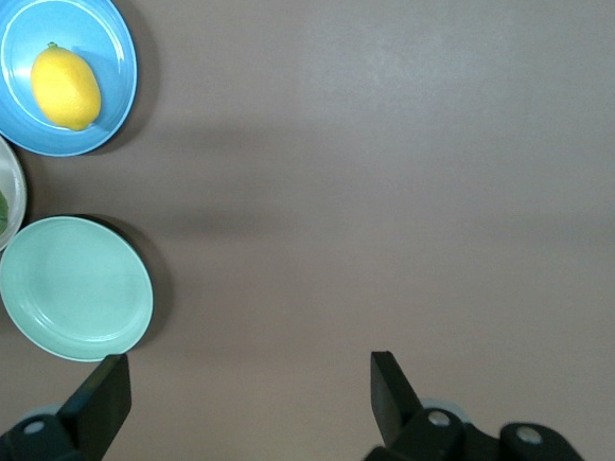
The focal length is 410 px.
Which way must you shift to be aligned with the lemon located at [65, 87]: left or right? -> Easy: left.
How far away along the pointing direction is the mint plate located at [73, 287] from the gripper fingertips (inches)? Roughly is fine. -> 14 in ahead.
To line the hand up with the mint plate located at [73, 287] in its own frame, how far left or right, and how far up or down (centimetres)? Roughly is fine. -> Shift 25 cm left and 8 cm down.
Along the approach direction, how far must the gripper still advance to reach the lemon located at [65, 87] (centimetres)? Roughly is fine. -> 26 cm more.
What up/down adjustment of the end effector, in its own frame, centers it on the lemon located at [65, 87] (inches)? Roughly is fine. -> It's 6 in up.
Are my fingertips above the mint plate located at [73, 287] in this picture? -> No.
